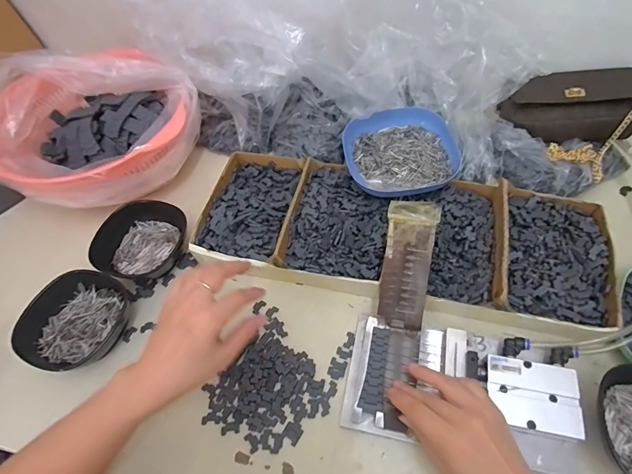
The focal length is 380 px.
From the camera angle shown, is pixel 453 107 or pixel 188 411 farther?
pixel 453 107

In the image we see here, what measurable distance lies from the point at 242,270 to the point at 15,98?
414 millimetres

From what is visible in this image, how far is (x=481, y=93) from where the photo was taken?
493mm

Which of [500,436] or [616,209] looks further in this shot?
[616,209]

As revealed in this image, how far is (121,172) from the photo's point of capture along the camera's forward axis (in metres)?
0.476

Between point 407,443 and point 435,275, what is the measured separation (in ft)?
0.575

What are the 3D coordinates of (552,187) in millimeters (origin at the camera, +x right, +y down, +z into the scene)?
(308, -65, 473)

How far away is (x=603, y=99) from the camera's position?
0.468 m

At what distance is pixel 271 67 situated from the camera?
480 millimetres

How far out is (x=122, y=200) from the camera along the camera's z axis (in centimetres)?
51.2

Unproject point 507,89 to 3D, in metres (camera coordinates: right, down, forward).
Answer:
(0.256, -0.197, 0.487)

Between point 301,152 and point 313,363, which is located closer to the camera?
point 313,363

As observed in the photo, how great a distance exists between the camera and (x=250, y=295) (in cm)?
37.4

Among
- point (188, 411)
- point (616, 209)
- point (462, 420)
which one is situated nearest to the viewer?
point (462, 420)

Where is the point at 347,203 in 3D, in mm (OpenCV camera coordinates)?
(41, -42, 470)

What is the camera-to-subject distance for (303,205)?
0.470m

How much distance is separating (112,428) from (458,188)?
1.426 feet

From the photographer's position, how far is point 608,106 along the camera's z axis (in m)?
0.468

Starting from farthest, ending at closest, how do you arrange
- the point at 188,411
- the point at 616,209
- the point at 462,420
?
the point at 616,209 → the point at 188,411 → the point at 462,420

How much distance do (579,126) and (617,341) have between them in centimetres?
28.8

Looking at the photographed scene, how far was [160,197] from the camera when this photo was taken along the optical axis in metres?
0.549

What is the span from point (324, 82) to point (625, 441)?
530 millimetres

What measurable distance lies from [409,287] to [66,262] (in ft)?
1.474
